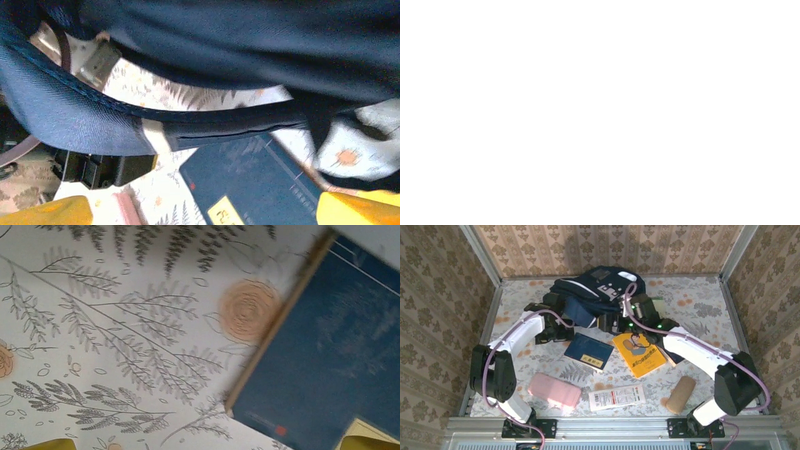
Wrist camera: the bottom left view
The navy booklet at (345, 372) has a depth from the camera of 168 millimeters.
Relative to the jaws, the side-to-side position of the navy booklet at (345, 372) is 88 millimeters right.
